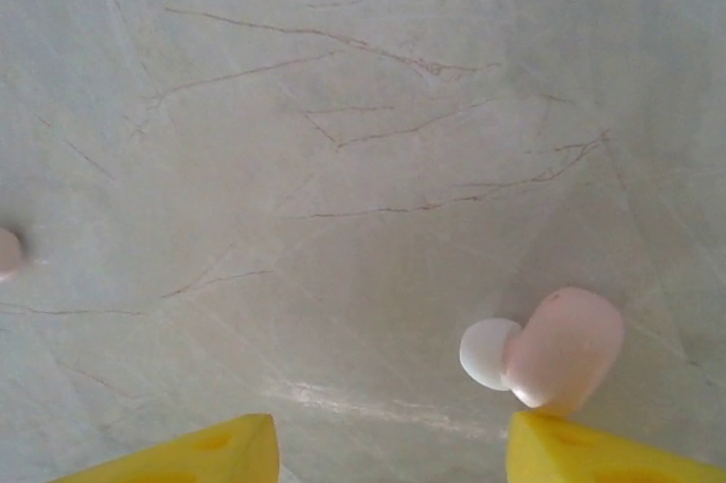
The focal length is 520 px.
**Width of the pale pink earbud at (563, 349) greater than 4 cm?**
Nope

